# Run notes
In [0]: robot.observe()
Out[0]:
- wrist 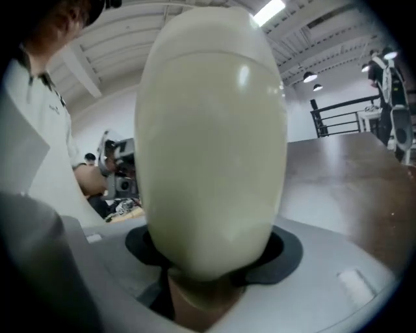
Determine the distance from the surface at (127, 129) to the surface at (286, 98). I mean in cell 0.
Approximately 5.46 m.
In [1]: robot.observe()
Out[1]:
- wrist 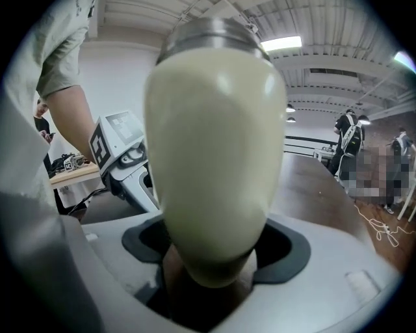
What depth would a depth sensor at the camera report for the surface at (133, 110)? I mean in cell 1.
It's 1.19 m away.
